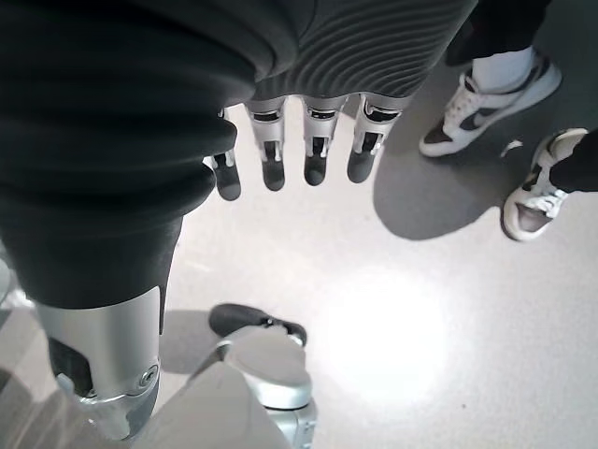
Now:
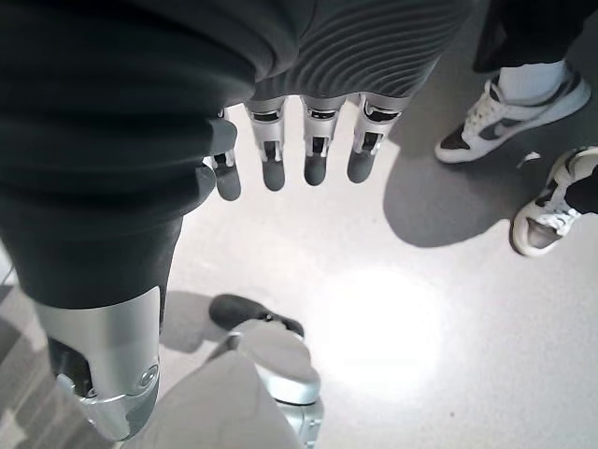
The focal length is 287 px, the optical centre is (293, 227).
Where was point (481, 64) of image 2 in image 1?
[453, 57]
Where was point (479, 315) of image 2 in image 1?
[480, 303]
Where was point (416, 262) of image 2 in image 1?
[412, 255]
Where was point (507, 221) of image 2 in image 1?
[497, 208]
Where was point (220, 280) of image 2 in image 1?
[219, 289]
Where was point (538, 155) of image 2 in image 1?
[520, 143]
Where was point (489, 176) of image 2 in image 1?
[474, 166]
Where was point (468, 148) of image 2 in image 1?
[451, 140]
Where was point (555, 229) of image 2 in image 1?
[544, 212]
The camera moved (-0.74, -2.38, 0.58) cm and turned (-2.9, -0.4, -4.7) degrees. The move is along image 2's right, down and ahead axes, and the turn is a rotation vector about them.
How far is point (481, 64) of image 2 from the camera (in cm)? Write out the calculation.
In image 1: (453, 57)
Lens distortion: small
Without the rotation = (453, 57) rotated by (2.9, 0.4, 4.7) degrees = (475, 50)
Disparity in y = 50 − 64 = -14 px
Pixels from centre = 50 − 227 = -177 px
Depth = (focal length × move down − pixels from centre × move ahead) ÷ disparity = (287 × (-2.38) − (-177) × 0.58) ÷ (-14) = (-683.06 − (-102.66)) ÷ (-14) = -580.4 ÷ (-14) = 41.5 cm
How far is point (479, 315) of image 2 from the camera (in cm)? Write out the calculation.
In image 1: (480, 303)
Lens distortion: small
Without the rotation = (480, 303) rotated by (2.9, 0.4, 4.7) degrees = (474, 303)
Disparity in y = 303 − 315 = -12 px
Pixels from centre = 303 − 227 = 76 px
Depth = (focal length × move down − pixels from centre × move ahead) ÷ disparity = (287 × (-2.38) − 76 × 0.58) ÷ (-12) = (-683.06 − 44.08) ÷ (-12) = -727.14 ÷ (-12) = 60.6 cm
